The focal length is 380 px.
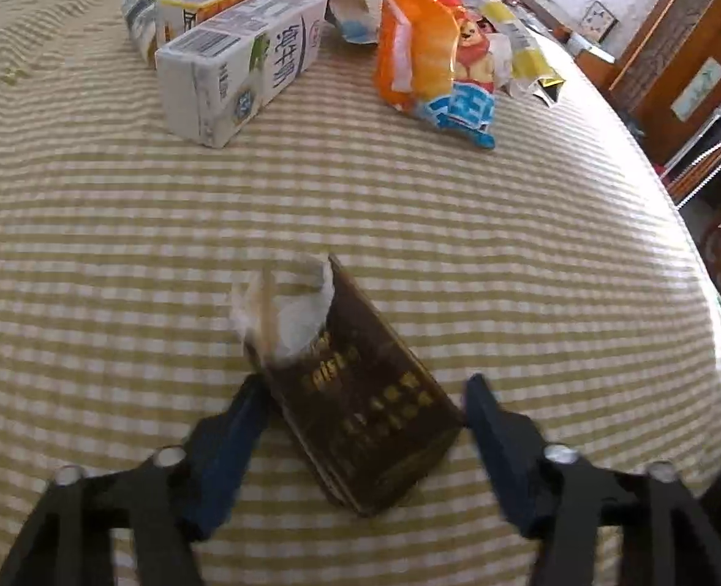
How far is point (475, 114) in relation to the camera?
19.1 cm

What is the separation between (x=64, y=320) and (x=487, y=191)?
8.66 inches

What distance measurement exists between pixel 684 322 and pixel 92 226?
36.3cm

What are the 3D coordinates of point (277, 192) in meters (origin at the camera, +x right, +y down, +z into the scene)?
(-0.038, -0.046, 0.167)

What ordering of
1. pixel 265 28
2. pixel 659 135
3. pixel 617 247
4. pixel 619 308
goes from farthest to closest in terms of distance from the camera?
pixel 659 135
pixel 617 247
pixel 619 308
pixel 265 28

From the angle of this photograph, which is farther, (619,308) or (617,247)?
(617,247)

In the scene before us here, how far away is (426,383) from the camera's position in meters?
0.106

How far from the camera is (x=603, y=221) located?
21.8 cm

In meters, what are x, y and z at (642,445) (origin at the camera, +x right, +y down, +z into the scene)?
(0.150, 0.083, 0.147)

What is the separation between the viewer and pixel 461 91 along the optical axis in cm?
18.1

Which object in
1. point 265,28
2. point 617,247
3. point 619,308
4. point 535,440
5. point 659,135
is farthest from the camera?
point 659,135

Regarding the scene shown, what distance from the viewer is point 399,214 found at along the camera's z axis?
17.7cm

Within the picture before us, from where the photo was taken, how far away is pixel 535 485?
0.067 meters

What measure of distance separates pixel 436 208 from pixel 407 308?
0.060m

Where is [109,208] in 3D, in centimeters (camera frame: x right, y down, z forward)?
(-11.7, -3.8, 14.4)

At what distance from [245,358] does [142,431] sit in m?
0.048

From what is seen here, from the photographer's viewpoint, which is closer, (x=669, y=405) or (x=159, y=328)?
(x=159, y=328)

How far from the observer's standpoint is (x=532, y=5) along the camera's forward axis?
7.154 ft

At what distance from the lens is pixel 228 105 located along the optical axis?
155mm

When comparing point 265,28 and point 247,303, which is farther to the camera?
point 265,28

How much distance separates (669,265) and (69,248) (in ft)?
1.248

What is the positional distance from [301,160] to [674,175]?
7.917 feet

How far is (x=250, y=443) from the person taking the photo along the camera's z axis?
96 mm
